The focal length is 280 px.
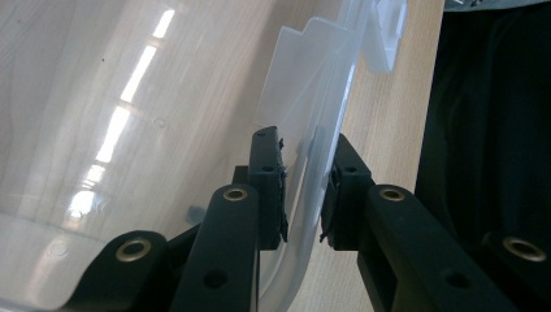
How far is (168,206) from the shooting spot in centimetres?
16.0

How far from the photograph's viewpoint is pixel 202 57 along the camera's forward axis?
182 millimetres

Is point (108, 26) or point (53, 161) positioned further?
point (108, 26)

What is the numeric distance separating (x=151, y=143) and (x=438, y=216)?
21.6 centimetres

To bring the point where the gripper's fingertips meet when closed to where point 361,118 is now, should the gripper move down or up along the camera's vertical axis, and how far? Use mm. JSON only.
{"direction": "up", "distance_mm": 33}

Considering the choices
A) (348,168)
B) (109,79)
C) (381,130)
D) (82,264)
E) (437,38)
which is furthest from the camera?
(437,38)

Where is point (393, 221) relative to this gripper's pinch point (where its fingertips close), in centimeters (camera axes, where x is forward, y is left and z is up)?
(-5.6, -1.5, -0.6)

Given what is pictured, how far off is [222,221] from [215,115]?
0.411ft

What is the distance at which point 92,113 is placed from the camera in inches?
6.41

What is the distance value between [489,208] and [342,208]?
184 millimetres

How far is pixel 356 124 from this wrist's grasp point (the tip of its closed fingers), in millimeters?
96

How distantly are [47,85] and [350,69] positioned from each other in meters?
0.18

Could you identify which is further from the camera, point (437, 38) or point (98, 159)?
point (437, 38)

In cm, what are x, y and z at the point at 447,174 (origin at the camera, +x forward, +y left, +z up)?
(22.2, -13.6, -1.5)

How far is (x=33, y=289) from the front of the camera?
0.14 metres

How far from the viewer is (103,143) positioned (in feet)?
0.53

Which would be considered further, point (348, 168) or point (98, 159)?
point (98, 159)

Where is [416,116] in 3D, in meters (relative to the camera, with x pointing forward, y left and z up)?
(0.202, -0.101, 0.029)

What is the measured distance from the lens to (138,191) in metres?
0.16

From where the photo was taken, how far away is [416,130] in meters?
0.20

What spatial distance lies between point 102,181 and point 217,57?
0.10 metres

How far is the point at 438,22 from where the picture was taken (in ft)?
0.74

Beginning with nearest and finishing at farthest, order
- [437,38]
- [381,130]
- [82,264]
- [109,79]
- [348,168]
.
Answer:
[348,168] → [82,264] → [109,79] → [381,130] → [437,38]

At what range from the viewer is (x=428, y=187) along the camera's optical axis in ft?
0.74

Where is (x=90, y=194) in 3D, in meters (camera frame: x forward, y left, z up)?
(0.154, 0.102, -0.021)

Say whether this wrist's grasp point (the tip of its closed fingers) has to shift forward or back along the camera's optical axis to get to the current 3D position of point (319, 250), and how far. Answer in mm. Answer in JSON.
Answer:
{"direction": "forward", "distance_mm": 57}
